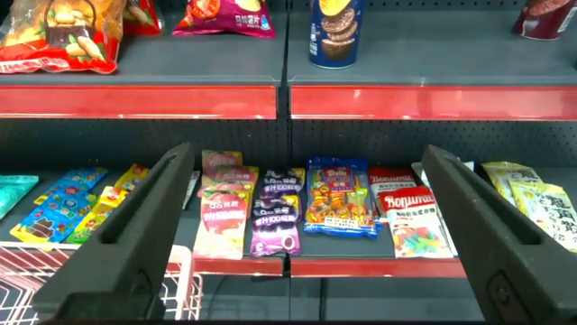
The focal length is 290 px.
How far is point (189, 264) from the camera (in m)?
0.404
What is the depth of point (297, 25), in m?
0.498
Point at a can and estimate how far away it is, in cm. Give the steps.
Pixel: (335, 13)
Opposite edges: (310, 33), (359, 34)
Span in the image = √((359 − 310)² + (34 − 33)²) = 49 px
Actual span ≈ 6.0 cm
Distance = focal length × actual span ÷ span in the image = 290 × 6.0 ÷ 49 = 35.5 cm
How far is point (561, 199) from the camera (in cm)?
71.8
